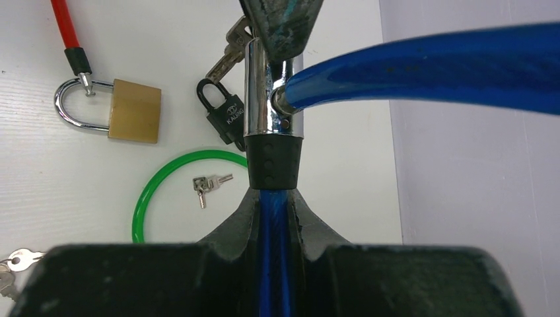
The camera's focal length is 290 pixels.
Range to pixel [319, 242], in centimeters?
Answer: 7.7 cm
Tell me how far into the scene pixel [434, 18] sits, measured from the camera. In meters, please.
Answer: 0.623 m
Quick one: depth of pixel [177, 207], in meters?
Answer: 0.352 m
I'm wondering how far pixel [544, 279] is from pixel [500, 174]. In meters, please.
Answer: 0.189 m
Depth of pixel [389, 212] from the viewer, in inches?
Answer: 25.1 in
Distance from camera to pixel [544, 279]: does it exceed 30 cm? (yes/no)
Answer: Yes
